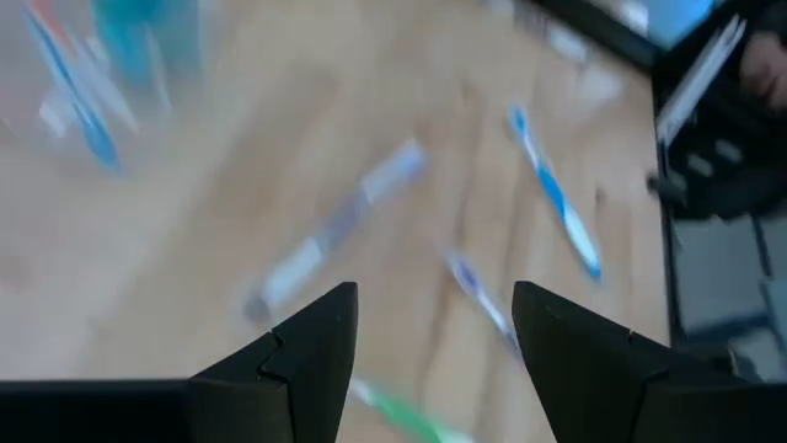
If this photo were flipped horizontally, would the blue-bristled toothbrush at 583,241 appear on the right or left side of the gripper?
Left.

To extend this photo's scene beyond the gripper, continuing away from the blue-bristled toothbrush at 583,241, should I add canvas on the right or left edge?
Left.

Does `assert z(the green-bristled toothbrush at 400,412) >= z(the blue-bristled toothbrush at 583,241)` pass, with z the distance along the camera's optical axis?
No.

